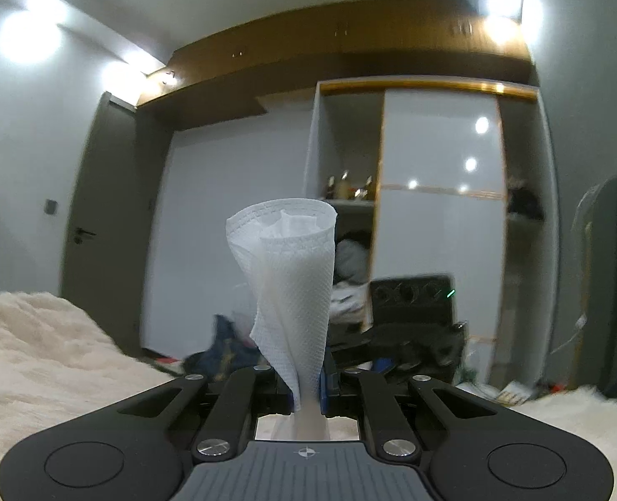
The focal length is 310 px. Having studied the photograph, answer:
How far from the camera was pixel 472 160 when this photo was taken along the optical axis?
121.3 centimetres

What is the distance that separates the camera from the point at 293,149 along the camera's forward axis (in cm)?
209.9

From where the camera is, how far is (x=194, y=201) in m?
2.346

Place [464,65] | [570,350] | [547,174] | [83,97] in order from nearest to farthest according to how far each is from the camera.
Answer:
1. [570,350]
2. [547,174]
3. [464,65]
4. [83,97]

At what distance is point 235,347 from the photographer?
1603 mm

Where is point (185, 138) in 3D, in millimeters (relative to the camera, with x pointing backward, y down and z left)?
(-2518, -1013, 1076)

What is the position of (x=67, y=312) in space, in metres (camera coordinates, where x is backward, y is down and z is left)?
(-0.724, 0.162, 0.723)

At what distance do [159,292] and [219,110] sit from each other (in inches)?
60.52

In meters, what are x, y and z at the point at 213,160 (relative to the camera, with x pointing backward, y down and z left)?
(-2.346, -0.729, 0.746)

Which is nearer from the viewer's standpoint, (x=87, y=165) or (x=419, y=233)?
(x=419, y=233)

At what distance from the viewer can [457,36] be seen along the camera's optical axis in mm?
1257

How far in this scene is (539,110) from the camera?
112.3 centimetres

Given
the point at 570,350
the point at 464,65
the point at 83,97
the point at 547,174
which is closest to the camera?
the point at 570,350

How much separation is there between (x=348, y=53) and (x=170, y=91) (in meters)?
1.303

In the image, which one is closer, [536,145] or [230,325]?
[536,145]

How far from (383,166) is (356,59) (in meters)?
0.725

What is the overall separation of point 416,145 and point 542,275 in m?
0.866

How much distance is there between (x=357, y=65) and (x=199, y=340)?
211.3cm

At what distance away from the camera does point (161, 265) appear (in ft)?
7.823

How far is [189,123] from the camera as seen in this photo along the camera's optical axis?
241.1cm

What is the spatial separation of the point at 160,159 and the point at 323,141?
164.7cm

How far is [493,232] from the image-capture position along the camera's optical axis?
3.736 ft

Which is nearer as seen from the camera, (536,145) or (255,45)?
(536,145)
